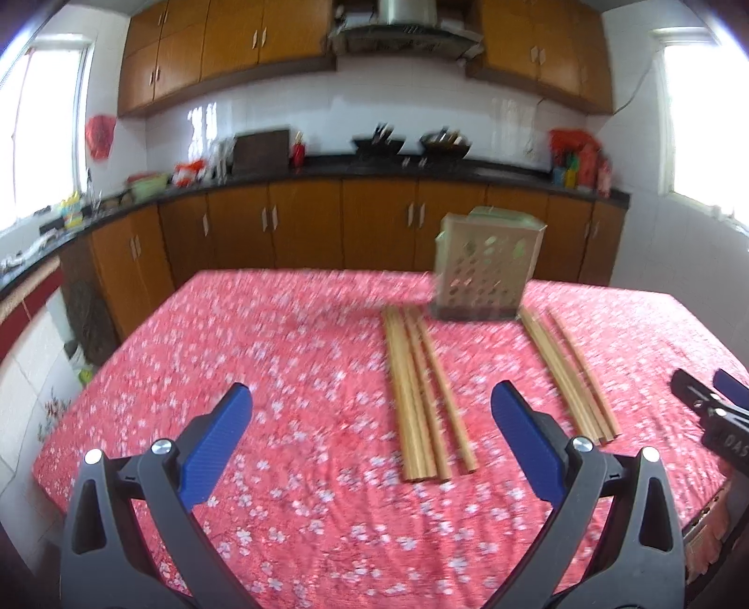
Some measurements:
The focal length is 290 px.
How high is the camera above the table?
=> Around 7.7 in
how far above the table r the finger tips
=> Around 3.9 in
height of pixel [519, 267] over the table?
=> Around 2.9 in
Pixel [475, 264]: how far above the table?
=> Around 3.0 in
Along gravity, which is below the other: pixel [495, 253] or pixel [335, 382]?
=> Pixel [335, 382]
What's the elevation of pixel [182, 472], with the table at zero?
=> Around 5.0 in
